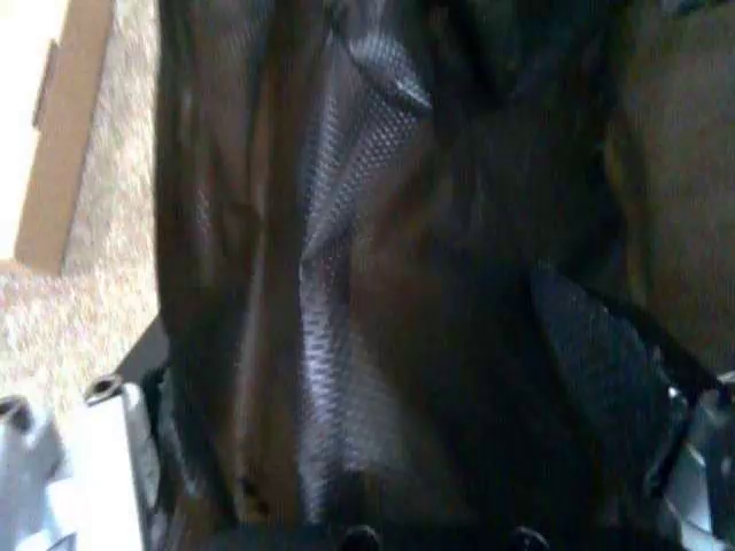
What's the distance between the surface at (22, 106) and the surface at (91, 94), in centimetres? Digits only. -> 6.2
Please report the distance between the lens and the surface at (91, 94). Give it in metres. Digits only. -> 0.299
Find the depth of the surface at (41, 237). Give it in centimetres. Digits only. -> 25.8
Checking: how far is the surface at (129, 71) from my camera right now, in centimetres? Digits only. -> 31.6
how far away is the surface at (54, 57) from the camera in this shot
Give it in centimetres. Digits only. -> 25.5
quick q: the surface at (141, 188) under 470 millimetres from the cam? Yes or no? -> Yes
